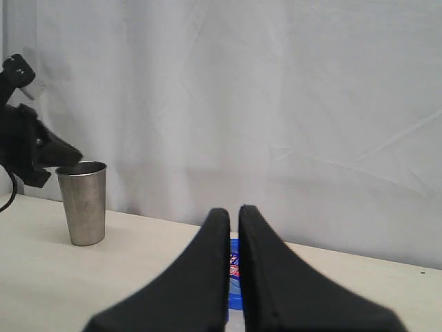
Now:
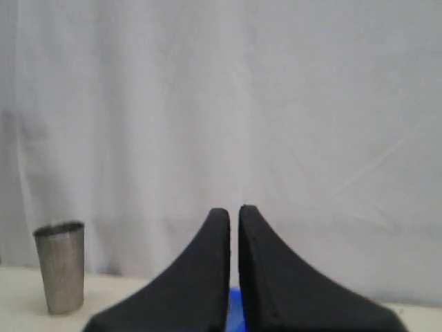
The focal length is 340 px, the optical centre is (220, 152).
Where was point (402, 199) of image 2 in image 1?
[440, 165]
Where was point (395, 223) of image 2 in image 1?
[428, 189]
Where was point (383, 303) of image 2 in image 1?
[403, 267]
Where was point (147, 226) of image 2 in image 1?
[168, 171]
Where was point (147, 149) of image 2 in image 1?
[171, 92]
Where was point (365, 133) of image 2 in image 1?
[412, 90]
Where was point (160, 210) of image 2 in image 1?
[182, 157]
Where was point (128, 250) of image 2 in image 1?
[149, 193]
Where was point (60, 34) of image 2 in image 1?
out of view
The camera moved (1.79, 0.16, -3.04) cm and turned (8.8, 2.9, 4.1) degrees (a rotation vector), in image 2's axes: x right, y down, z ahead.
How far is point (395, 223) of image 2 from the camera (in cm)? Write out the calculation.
Match in image 1: (428, 189)
Lens distortion: small
With the camera's turn undone = (428, 189) rotated by (-8.8, -2.9, -4.1) degrees = (414, 227)
Disparity in x = 414 - 395 = 19 px
Pixels from centre = 414 - 220 = 194 px
Depth = (focal length × move right - pixels from centre × move ahead) / disparity = (340 × 1.79 - 194 × (-3.04)) / 19 = (608.6 - (-589.76)) / 19 = 1198.36 / 19 = 63.1 cm
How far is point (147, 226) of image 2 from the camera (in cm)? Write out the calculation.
Match in image 1: (168, 171)
Lens distortion: small
With the camera's turn undone = (168, 171) rotated by (-8.8, -2.9, -4.1) degrees = (152, 229)
Disparity in x = 152 - 147 = 5 px, too small to triangulate
Estimated depth ≈ 78.4 cm
